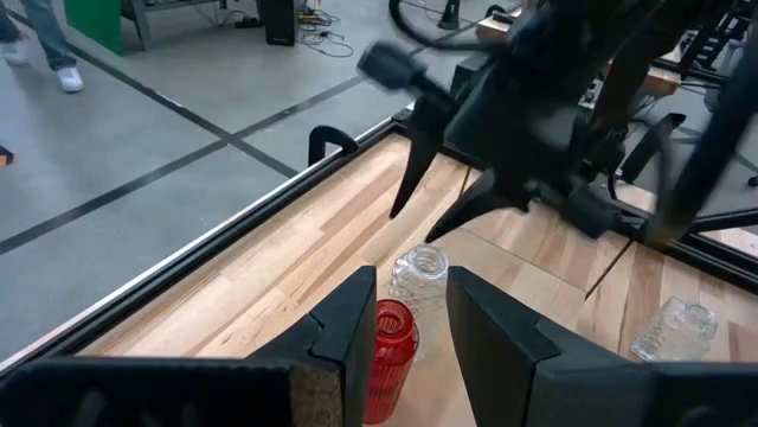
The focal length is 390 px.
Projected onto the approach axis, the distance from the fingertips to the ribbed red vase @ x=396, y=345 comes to 12.8 cm.
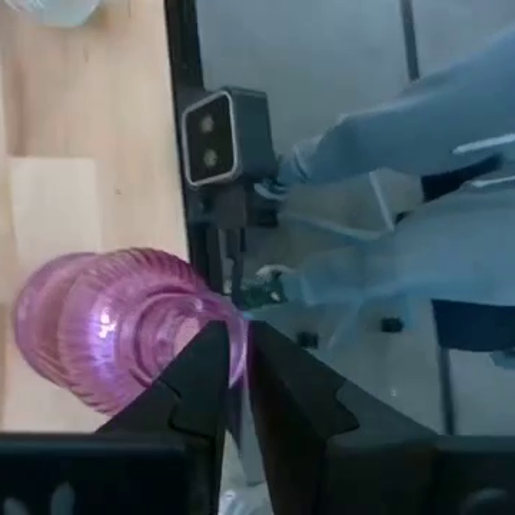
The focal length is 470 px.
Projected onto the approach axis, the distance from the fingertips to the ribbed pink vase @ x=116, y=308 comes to 4.0 cm.
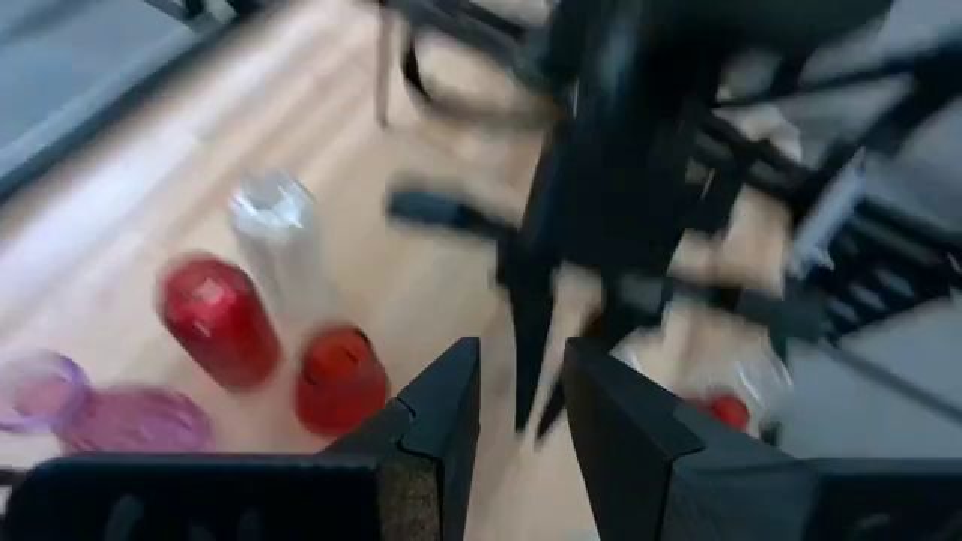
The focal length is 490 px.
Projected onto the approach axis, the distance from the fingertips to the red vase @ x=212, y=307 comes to 14.6 cm.
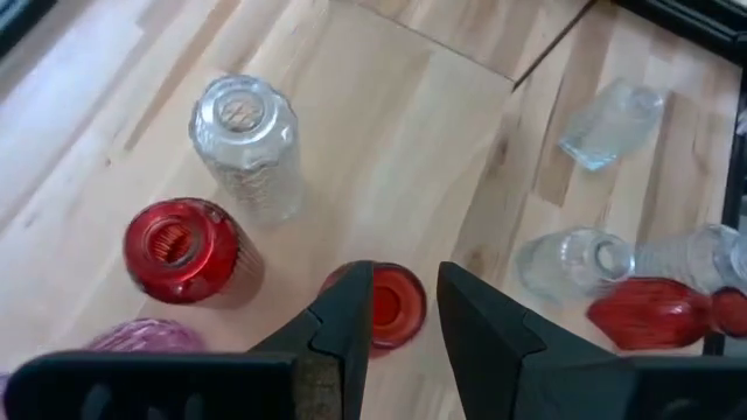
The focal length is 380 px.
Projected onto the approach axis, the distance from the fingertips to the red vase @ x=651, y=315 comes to 17.0 cm.
